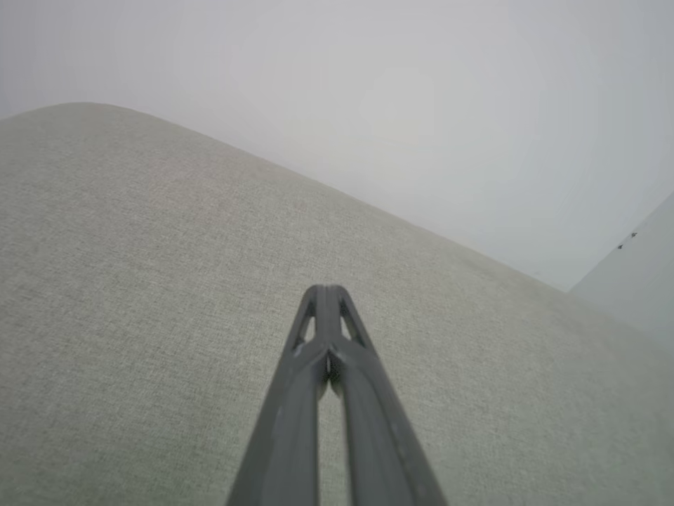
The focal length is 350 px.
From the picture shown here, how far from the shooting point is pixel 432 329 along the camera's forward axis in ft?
1.024

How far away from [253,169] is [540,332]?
395 mm

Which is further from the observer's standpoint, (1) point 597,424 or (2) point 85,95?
(2) point 85,95

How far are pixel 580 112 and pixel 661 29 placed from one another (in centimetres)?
15.9

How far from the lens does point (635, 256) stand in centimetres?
83.0

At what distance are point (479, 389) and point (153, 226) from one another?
296mm

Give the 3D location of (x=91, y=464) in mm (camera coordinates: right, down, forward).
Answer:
(-112, 97, 152)

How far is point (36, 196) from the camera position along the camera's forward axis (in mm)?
257

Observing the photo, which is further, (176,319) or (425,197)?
(425,197)

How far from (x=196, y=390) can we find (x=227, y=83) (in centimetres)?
56.4

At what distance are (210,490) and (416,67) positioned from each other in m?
0.626

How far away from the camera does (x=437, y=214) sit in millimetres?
732

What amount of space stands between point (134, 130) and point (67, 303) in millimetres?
291

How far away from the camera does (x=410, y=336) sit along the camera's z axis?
0.964 ft

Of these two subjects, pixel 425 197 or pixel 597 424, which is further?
pixel 425 197

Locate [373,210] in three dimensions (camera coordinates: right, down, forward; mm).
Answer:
(51, -60, 482)

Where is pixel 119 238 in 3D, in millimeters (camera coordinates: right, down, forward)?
(-163, -11, 252)

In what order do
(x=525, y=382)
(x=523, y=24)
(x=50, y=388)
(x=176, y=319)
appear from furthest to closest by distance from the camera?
1. (x=523, y=24)
2. (x=525, y=382)
3. (x=176, y=319)
4. (x=50, y=388)

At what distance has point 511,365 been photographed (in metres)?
0.322

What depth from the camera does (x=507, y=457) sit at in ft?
0.816

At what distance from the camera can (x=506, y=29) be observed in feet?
1.763

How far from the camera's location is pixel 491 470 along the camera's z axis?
237 mm

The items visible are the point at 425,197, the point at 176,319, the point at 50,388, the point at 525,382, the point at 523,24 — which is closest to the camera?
the point at 50,388
